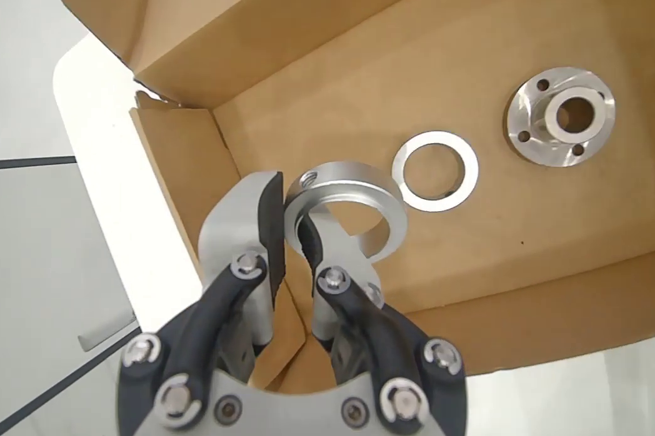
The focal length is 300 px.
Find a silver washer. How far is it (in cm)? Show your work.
Pixel: (455, 197)
Opposite edges: (418, 134), (454, 206)
Span in pixels = √((454 − 418)² + (206 − 134)²) = 80 px
Physical span ≈ 5.0 cm
Distance from the camera = focal length × physical span / span in pixels = 300 × 5.0 / 80 = 18.8 cm
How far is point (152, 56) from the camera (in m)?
0.18
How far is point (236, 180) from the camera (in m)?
0.24
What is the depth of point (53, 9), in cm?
126.3
